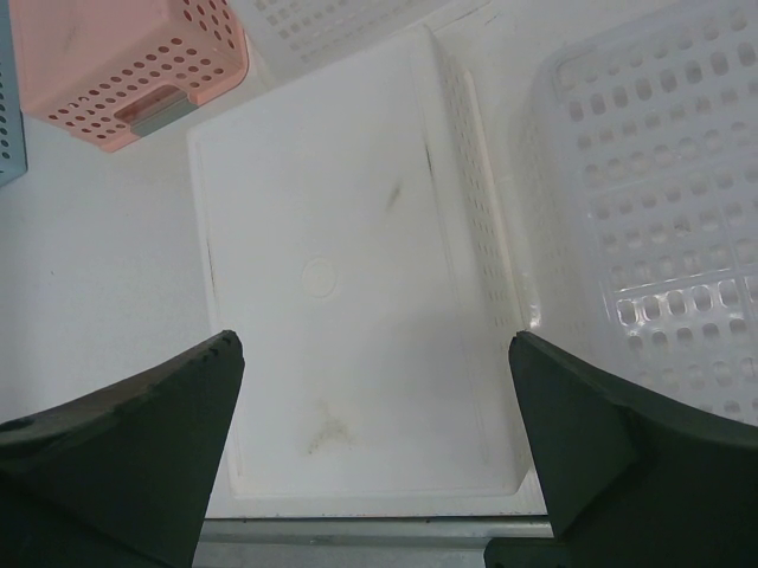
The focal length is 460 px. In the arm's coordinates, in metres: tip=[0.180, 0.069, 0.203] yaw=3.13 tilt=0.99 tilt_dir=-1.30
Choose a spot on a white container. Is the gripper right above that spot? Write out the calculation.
White container: pixel (345, 297)
Going straight down, the gripper lands at: (458, 330)
Offset right in the image: about -0.068 m
Offset up in the image: about 0.018 m
Image right, in the arm's axes = (cos(yaw), sin(yaw)) = (cos(3.13), sin(3.13)) = (-1.000, 0.012)
Image up, in the arm's axes = (-sin(yaw), cos(yaw)) = (-0.012, -1.000)
Move = offset right * image right + offset up * image up = -0.068 * (-1.000, 0.012) + 0.018 * (-0.012, -1.000) = (0.068, -0.019) m
New position = tip + move = (0.180, 0.069) + (0.068, -0.019) = (0.248, 0.050) m
Distance to move = sqrt(0.068^2 + (-0.019)^2) = 0.071 m
Lined up (within 0.02 m)? 0.071 >= 0.02, so no
